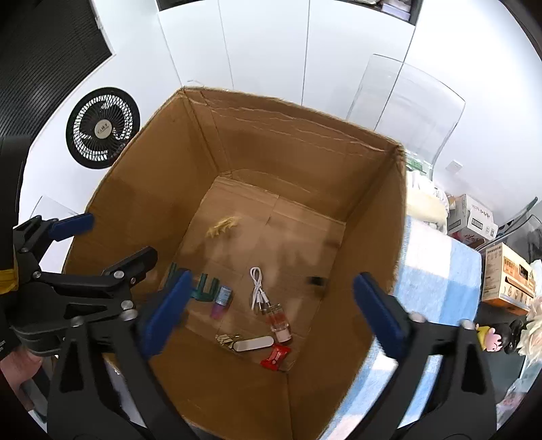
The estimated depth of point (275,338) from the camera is 28.2 cm.
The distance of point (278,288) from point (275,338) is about 8.1 cm.
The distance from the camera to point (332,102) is 91.9 cm.
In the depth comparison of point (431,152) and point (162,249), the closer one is point (162,249).
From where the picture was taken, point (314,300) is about 30.5 cm away.
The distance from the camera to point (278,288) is 31.5 cm.
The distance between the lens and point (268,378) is 21.8 cm.
